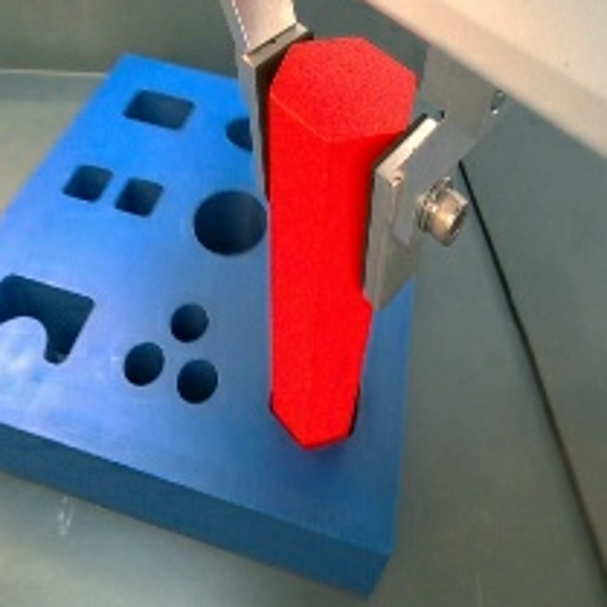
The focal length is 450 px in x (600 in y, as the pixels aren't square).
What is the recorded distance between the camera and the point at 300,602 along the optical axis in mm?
212

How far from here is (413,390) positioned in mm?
275

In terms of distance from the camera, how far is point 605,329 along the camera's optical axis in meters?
0.257

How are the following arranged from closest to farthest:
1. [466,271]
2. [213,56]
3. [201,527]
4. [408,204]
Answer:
[408,204]
[201,527]
[466,271]
[213,56]

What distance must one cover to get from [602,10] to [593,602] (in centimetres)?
23.8

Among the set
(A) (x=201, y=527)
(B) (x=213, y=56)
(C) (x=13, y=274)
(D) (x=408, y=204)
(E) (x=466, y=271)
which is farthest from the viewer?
(B) (x=213, y=56)

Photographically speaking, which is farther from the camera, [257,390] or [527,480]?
[527,480]

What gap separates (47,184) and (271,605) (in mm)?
215

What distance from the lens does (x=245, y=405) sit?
20.5 cm

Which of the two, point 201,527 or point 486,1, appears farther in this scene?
point 201,527

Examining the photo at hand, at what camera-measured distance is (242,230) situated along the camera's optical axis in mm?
293

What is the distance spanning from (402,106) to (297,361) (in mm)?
76

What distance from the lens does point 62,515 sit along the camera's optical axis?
8.85 inches

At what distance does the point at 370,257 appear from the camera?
0.127 metres

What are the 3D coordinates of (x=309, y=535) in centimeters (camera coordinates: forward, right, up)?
(18.5, 0.3, -7.2)

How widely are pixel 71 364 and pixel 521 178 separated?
12.18 inches

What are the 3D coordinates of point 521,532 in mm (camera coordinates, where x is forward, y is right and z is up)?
(235, 116, -91)

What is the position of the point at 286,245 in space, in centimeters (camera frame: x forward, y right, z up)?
(14.1, -0.5, 1.3)

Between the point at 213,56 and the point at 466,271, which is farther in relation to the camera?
the point at 213,56

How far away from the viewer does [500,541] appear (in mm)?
233

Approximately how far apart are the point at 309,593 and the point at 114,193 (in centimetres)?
19.8

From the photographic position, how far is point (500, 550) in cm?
23.0

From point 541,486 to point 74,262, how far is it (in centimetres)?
27.0
